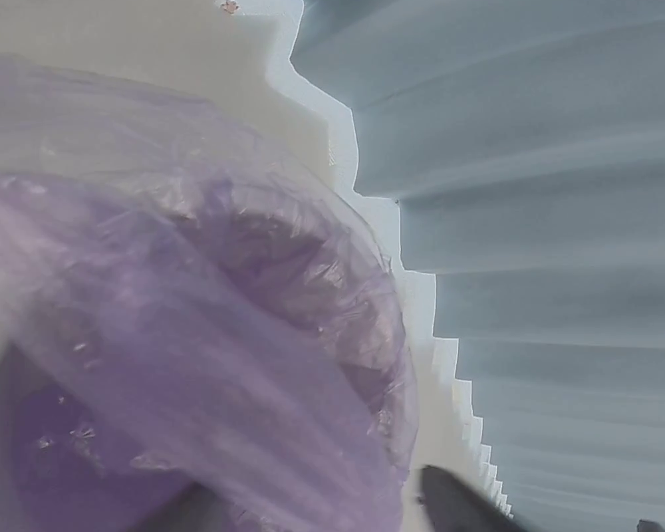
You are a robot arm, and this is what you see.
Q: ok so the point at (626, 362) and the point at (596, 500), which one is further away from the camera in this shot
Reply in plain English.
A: Checking the point at (626, 362) against the point at (596, 500), the farther from the camera turns out to be the point at (596, 500).
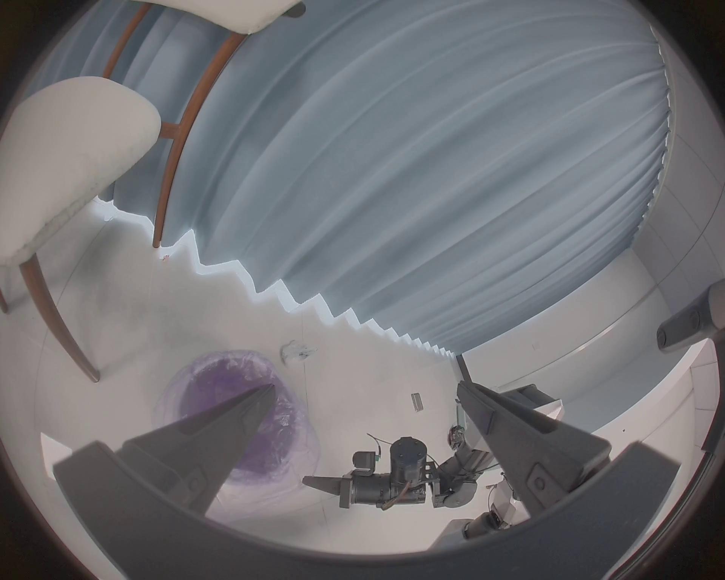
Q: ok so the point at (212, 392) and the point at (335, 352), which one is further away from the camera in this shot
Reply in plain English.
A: Checking the point at (212, 392) against the point at (335, 352), the farther from the camera turns out to be the point at (335, 352).
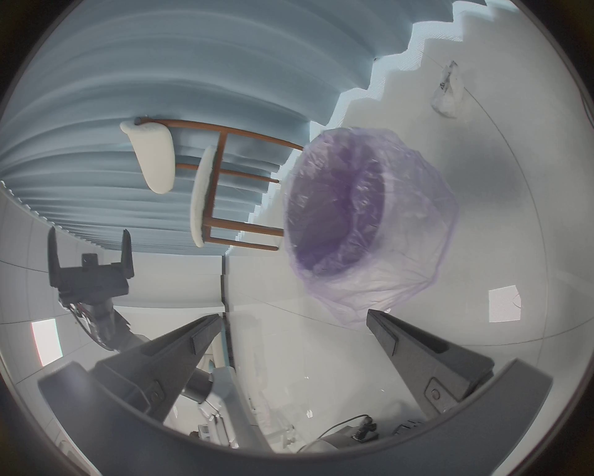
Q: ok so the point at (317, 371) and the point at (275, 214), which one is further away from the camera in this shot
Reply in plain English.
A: Checking the point at (317, 371) against the point at (275, 214), the farther from the camera turns out to be the point at (275, 214).
